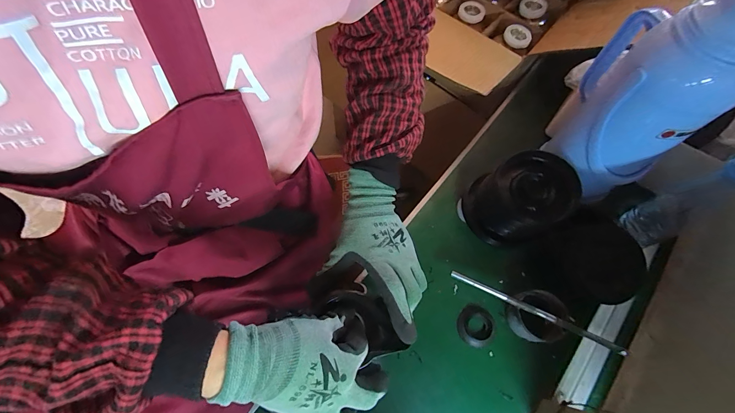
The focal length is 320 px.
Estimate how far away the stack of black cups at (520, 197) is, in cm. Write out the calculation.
Edges: (471, 231), (571, 166)
Actual span: about 19.6 cm
Span in the image = sqrt((571 - 471)^2 + (231 - 166)^2) = 119 px
Distance = focal length * actual span / span in the image = 320 * 19.6 / 119 = 52.7 cm
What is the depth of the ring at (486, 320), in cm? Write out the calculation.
Edges: (475, 304), (475, 347)
Actual span: about 6.8 cm
Span in the image = 347 - 304 = 43 px
Distance = focal length * actual span / span in the image = 320 * 6.8 / 43 = 50.6 cm
